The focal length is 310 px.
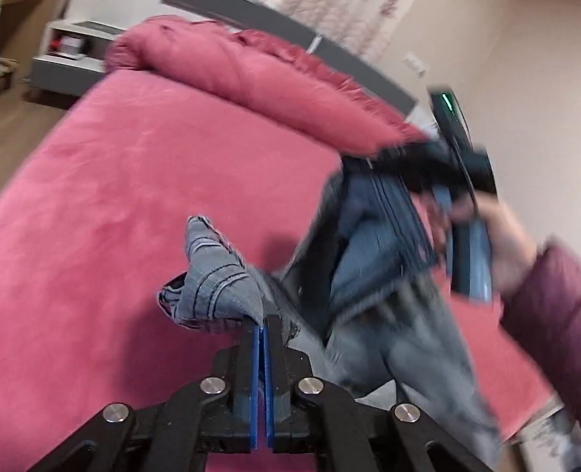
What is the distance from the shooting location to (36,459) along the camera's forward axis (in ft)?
0.398

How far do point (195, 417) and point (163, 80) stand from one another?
0.951 m

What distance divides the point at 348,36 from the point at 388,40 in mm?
311

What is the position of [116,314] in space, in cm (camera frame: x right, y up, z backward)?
(-16.3, -7.5, -25.6)

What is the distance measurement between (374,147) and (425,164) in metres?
0.845

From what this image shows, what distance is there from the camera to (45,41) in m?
0.987

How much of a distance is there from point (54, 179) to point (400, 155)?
0.432m

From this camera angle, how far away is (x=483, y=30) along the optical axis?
6.029 feet

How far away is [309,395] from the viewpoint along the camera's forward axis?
0.077 m

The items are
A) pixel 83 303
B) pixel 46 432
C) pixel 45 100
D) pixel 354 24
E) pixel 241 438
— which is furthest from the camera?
pixel 354 24

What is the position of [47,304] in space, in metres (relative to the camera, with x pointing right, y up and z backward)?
(-0.221, -0.063, -0.217)

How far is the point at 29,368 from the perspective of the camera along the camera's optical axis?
16.8cm

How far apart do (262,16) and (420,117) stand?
140.6cm

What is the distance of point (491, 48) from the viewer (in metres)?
1.956

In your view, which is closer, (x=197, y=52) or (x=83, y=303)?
(x=83, y=303)

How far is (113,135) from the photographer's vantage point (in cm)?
46.5

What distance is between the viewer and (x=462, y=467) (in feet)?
0.159

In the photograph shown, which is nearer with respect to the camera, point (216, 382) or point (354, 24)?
point (216, 382)

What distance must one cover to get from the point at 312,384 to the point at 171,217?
0.357 metres

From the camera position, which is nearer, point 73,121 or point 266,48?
point 73,121

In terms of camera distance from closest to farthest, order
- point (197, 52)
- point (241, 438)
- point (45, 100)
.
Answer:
point (241, 438), point (197, 52), point (45, 100)

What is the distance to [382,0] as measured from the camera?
60.64 inches

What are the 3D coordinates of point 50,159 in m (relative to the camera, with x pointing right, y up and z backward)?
(-0.350, 0.116, -0.350)
